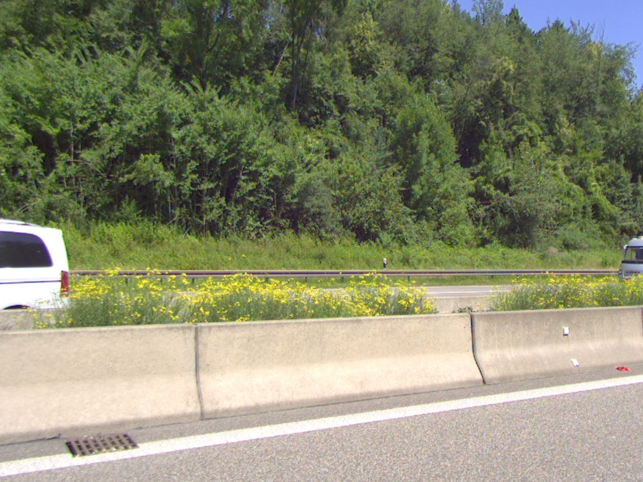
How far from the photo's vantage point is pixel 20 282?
8.65 m

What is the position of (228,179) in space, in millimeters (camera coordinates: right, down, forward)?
(-5663, -3570, 37263)

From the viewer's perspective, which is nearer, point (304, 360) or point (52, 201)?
point (304, 360)

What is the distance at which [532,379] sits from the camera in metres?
7.32

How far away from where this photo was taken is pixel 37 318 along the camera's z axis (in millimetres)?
5948

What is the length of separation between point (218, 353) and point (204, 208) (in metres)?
28.6

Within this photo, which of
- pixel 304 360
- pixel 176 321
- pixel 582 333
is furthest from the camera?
pixel 582 333

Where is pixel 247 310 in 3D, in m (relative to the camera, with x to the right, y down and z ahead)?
(-0.82, 0.75, 6.78)

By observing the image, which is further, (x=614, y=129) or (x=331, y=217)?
(x=614, y=129)

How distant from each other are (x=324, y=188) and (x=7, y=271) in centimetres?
3024

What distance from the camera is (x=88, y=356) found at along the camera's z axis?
516 cm

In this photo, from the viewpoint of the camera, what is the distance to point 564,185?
52.3m

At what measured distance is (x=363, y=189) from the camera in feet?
135

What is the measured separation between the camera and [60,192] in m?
29.6

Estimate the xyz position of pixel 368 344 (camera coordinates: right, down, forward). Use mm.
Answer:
(520, 1095, 6696)

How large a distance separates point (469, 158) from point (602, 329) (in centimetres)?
4442

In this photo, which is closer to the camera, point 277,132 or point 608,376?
point 608,376

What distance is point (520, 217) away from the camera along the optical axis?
1793 inches

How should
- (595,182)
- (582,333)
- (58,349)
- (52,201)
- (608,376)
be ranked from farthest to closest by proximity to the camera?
(595,182) > (52,201) > (582,333) > (608,376) > (58,349)

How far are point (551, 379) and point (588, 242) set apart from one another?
46388mm

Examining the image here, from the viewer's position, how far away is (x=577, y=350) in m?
8.31

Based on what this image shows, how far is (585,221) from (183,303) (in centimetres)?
5260

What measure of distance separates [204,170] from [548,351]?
28268 millimetres
